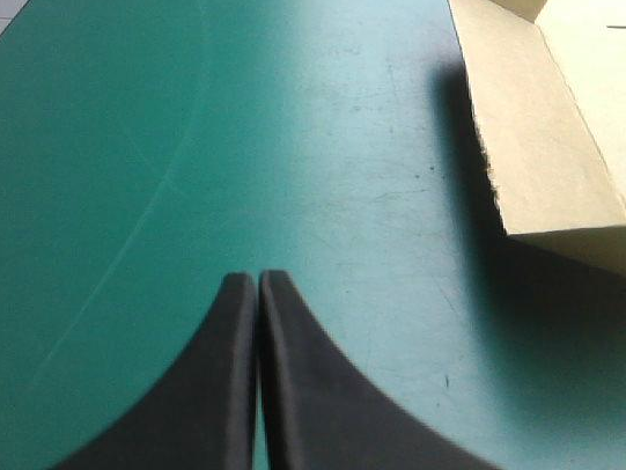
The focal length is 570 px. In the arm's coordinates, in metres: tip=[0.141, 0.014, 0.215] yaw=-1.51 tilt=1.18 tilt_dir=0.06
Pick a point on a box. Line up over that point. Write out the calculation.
Box: pixel (539, 123)
Going straight down, the gripper lands: below the image
Error right in the image ~ 0.183 m
Error up in the image ~ 0.215 m
Image right, in the arm's axes = (cos(yaw), sin(yaw)) = (cos(-1.51), sin(-1.51)) = (0.061, -0.998)
Image up, in the arm's axes = (-sin(yaw), cos(yaw)) = (0.998, 0.061)
Move = error right * image right + error up * image up = 0.183 * (0.061, -0.998) + 0.215 * (0.998, 0.061) = (0.226, -0.170) m
Goal = tip + move = (0.141, 0.014) + (0.226, -0.170) = (0.367, -0.156) m
Distance to move = sqrt(0.226**2 + (-0.170)**2) = 0.283 m
Already lined up (within 0.02 m)? 0.283 >= 0.02, so no
